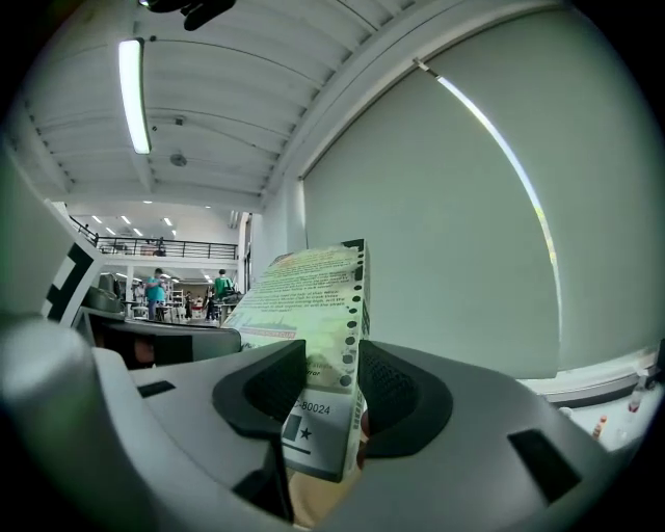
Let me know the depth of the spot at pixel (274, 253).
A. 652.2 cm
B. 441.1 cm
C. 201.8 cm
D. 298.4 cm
C
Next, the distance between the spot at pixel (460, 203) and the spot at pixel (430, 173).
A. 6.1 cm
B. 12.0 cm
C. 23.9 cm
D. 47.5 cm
C
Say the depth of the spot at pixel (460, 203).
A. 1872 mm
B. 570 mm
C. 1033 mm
B
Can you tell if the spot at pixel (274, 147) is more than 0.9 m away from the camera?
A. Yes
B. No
A
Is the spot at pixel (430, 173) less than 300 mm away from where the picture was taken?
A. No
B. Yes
A
